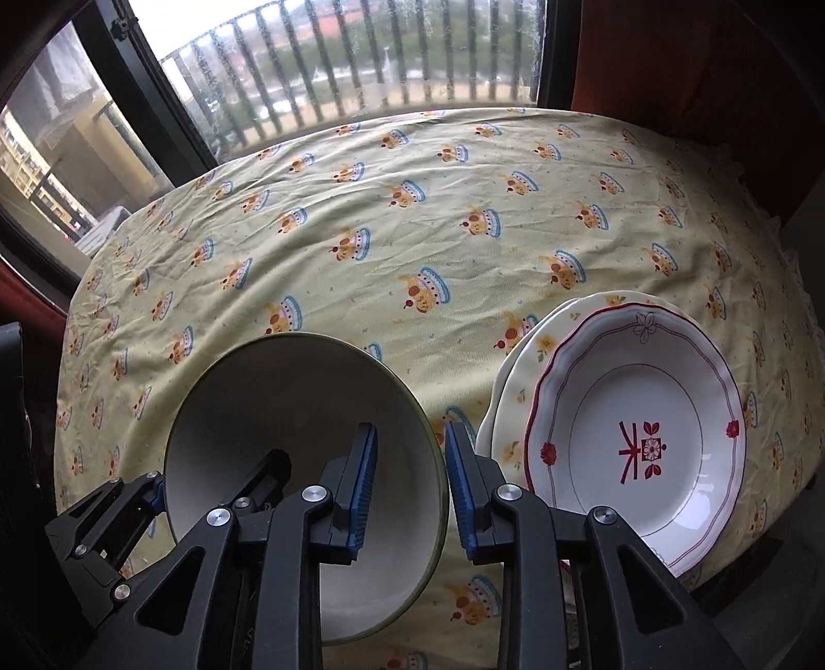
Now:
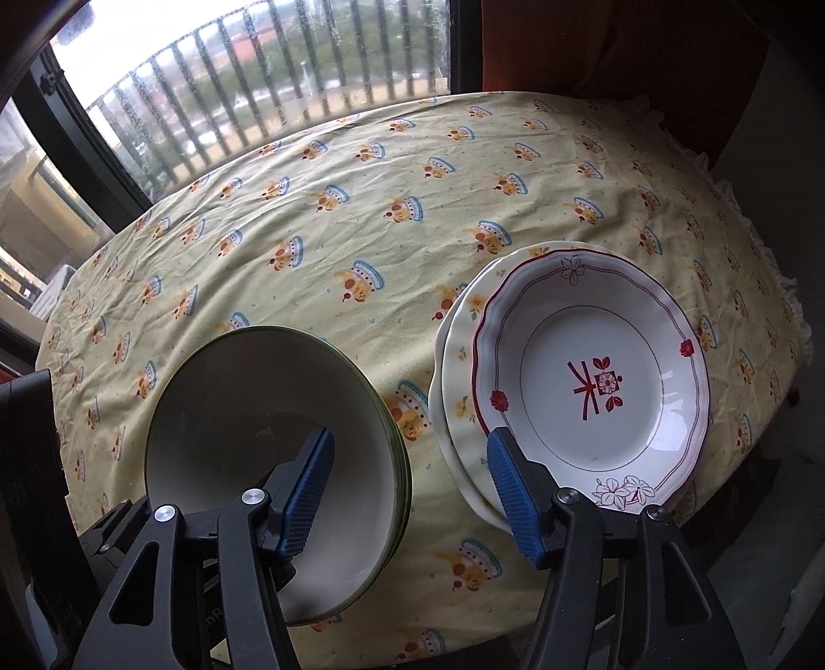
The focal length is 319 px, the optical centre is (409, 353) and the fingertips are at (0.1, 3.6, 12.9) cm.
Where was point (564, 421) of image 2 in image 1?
[603, 482]
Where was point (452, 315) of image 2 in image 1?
[519, 352]
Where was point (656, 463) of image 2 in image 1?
[676, 539]
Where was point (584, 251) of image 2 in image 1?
[659, 309]
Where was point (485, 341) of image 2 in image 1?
[548, 388]
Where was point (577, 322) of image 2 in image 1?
[637, 381]
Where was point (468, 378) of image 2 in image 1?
[523, 424]
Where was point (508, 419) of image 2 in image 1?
[552, 473]
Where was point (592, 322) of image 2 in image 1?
[652, 384]
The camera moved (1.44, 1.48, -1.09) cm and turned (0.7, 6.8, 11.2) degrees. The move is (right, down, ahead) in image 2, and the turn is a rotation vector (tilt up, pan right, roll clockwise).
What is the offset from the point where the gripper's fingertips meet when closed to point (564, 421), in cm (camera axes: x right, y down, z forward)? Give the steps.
In image 1: (603, 482)
Lens distortion: too large to triangulate
Depth ≈ 18.0 cm
Right of the camera ≈ 9.7 cm
Down from the camera ≈ 4.3 cm
Offset = (right, down, depth) − fingertips = (9.7, 4.3, 18.0) − (0.1, 3.6, 12.9) = (9.6, 0.7, 5.1) cm
If I closed now, would that point be between the fingertips? no
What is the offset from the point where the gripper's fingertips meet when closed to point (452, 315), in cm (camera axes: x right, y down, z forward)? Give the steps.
In image 1: (519, 352)
Lens distortion: too large to triangulate
Depth ≈ 19.7 cm
Right of the camera = (x − centre x) × depth ÷ focal length = (452 − 409) × 19.7 ÷ 319 = 2.7 cm
Down from the camera = (y − centre y) × depth ÷ focal length = (315 − 353) × 19.7 ÷ 319 = -2.3 cm
Offset = (right, down, depth) − fingertips = (2.7, -2.3, 19.7) − (0.1, 3.6, 12.9) = (2.6, -5.9, 6.8) cm
If I closed now, would that point be between the fingertips? no
